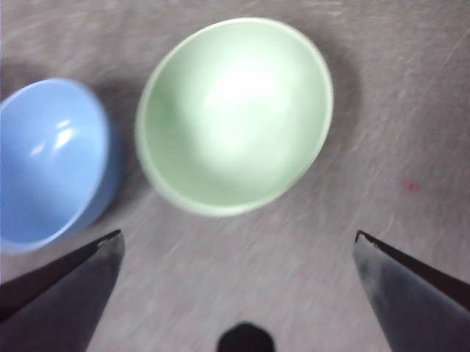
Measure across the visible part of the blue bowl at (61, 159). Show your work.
Real size ≈ 13.1 cm
Edges: (61, 78), (61, 235)
Apparent size = 235 − 78 = 157 px
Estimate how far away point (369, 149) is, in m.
0.24
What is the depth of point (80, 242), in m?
0.30
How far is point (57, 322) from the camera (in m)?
0.09
